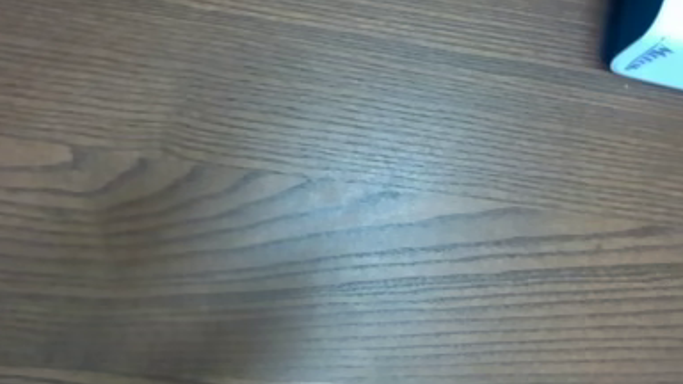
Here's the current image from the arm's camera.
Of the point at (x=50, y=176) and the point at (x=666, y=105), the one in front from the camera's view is the point at (x=50, y=176).
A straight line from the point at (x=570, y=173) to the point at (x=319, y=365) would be 20.1 centimeters long.
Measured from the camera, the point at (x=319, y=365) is 33.7 centimeters away.
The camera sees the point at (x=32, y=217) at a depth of 32.1 centimeters.
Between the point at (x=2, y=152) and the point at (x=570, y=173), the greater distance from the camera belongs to the point at (x=570, y=173).
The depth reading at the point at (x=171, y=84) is 33.8 centimeters.
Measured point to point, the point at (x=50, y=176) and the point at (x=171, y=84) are 8.4 centimeters apart.
